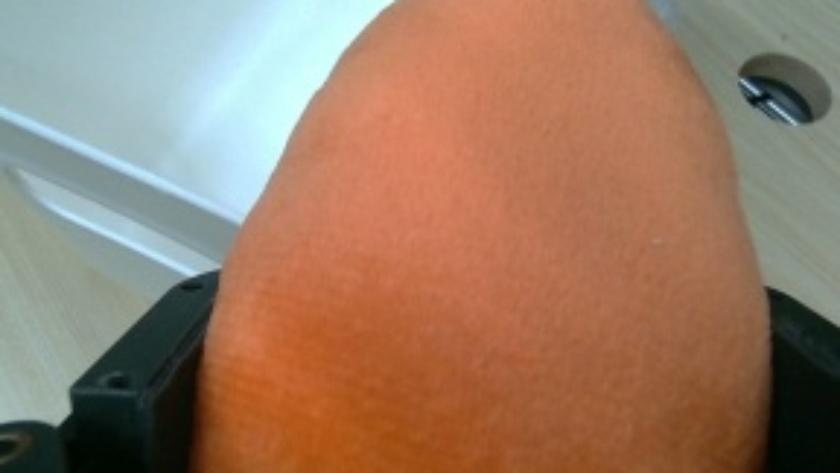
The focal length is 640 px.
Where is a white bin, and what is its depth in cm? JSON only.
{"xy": [118, 42], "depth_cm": 26.2}
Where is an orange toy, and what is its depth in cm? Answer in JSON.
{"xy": [482, 398], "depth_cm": 5.9}
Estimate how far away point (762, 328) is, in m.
0.071
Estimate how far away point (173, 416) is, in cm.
6.7
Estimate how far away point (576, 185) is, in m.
0.064
